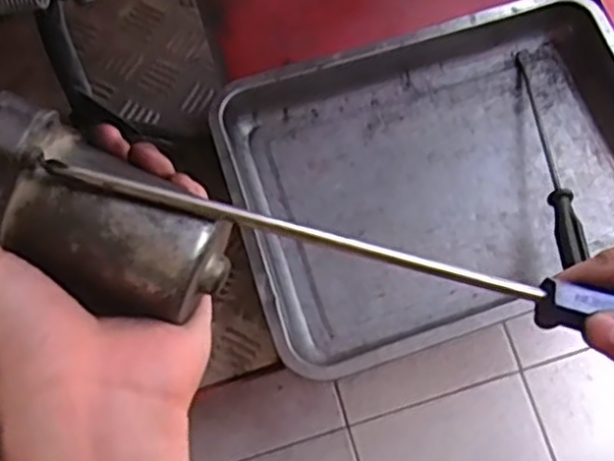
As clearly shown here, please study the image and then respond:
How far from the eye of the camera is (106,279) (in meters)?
0.27

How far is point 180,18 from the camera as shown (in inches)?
29.79

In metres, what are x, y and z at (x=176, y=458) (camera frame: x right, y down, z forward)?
(-0.043, 0.075, 0.250)

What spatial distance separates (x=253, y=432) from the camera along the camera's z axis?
2.602 feet

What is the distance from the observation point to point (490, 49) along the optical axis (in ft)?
2.37

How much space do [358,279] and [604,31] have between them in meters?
0.34

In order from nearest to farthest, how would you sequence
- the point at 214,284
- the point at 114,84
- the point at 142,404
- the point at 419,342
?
the point at 142,404 → the point at 214,284 → the point at 419,342 → the point at 114,84

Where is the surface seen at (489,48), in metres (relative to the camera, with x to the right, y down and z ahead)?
(0.183, -0.183, 0.721)

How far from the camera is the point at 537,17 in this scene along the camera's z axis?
71.6 centimetres

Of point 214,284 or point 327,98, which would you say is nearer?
point 214,284

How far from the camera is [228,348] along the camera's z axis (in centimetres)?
64.2

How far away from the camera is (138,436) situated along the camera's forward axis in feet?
0.79

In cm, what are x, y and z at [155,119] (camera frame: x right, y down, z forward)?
(-14.4, -10.6, 71.7)

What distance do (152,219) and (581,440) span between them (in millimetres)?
651

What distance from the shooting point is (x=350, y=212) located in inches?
26.33

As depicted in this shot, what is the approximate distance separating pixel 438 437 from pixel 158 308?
1.896ft

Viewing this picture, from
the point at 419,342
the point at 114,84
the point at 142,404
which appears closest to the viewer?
the point at 142,404

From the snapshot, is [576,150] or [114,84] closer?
[576,150]

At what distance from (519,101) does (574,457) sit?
1.251 feet

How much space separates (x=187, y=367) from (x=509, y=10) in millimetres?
555

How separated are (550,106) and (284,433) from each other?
436 mm

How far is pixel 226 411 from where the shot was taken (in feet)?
2.63

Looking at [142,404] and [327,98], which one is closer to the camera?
[142,404]
